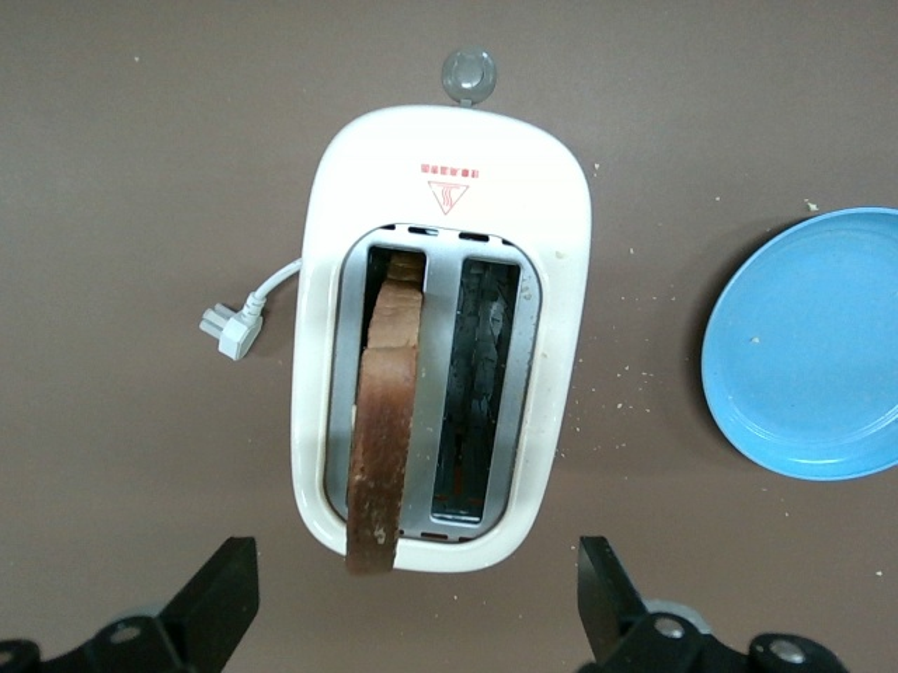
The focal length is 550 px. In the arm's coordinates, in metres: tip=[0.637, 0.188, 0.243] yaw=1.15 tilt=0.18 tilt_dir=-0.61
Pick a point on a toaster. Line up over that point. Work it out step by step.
Toaster: at (442, 330)
Spot straight below the gripper: (438, 424)
Offset right in the picture ≈ 0.003 m
Offset up in the picture ≈ 0.045 m
Picture right, in the arm's axes = (cos(yaw), sin(yaw)) = (cos(1.15), sin(1.15)) = (0.408, 0.913)
Picture up, in the arm's axes = (-sin(yaw), cos(yaw)) = (-0.913, 0.408)
Move = offset right · picture right + offset up · picture up = 0.003 · (0.408, 0.913) + 0.045 · (-0.913, 0.408) = (-0.040, 0.021) m
New position = tip + move = (0.637, 0.188) + (-0.040, 0.021) = (0.597, 0.209) m
Length of the move = √((-0.040)² + 0.021²) = 0.045 m
Already lined up (within 0.02 m)? 0.045 ≥ 0.02, so no
